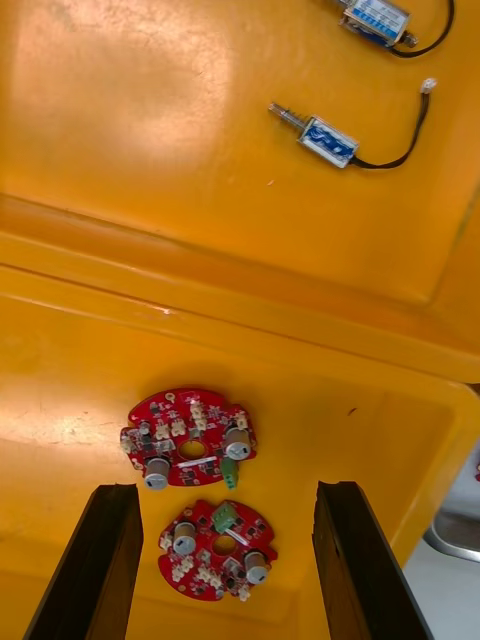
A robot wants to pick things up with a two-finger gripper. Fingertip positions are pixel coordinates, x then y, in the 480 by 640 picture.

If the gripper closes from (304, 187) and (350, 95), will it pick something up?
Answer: Yes

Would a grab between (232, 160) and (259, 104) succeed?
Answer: No

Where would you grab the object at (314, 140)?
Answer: [[314, 179], [350, 109]]

